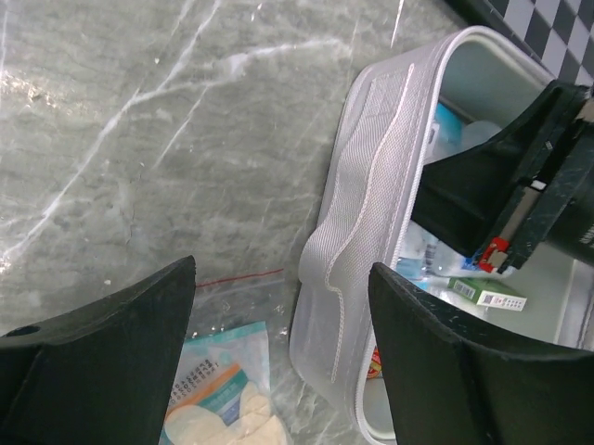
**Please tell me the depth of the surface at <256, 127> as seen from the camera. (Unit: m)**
It's 0.23 meters away.

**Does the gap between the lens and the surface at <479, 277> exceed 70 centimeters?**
No

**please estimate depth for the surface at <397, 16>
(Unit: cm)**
Roughly 28 centimeters from the viewpoint.

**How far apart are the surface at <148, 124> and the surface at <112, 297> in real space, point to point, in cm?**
13 centimeters

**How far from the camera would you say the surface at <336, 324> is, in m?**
Roughly 0.21 meters.

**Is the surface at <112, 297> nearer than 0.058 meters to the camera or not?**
No

